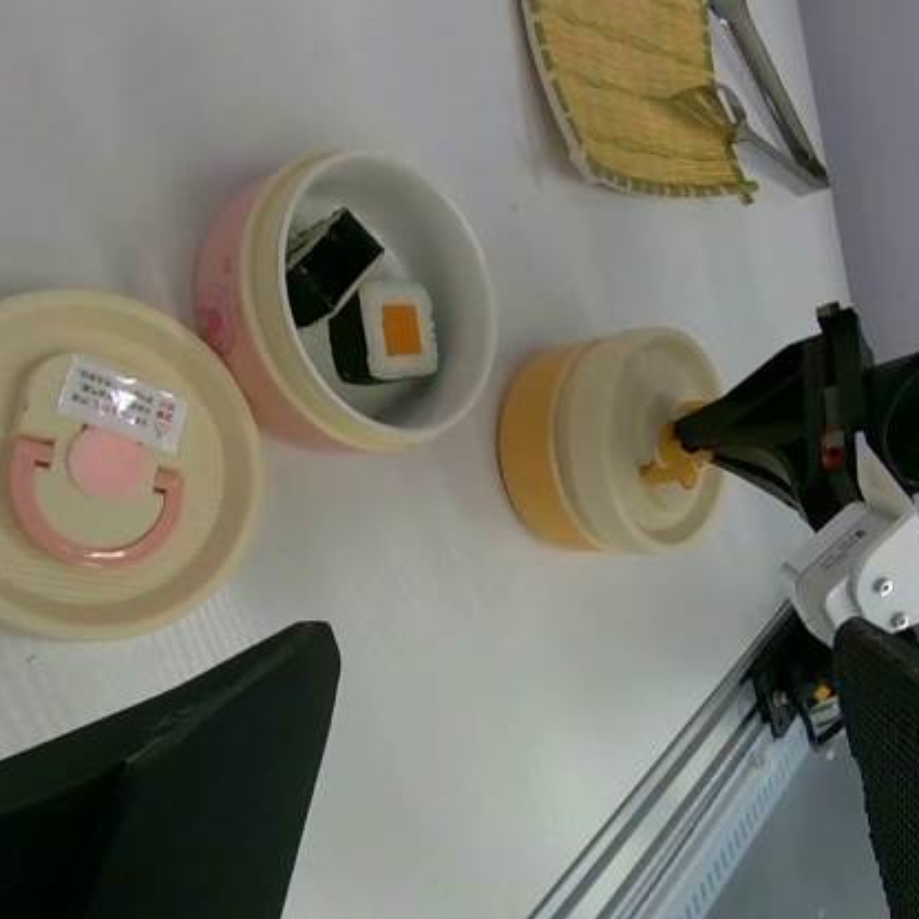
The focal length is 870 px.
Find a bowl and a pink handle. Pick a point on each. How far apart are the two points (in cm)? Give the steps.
Bowl: pixel (283, 365), depth ≈ 30.3 cm
Pink handle: pixel (34, 453), depth ≈ 26.6 cm
Difference in the image plane ≈ 7.4 cm
Depth difference = 30.3 - 26.6 = 3.7 cm
Total distance = √(difference in the image plane² + depth difference²) = √(7.4² + 3.7²) = 8.3 cm
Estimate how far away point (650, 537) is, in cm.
43.8
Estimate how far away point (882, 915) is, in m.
0.89
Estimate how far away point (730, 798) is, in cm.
63.8
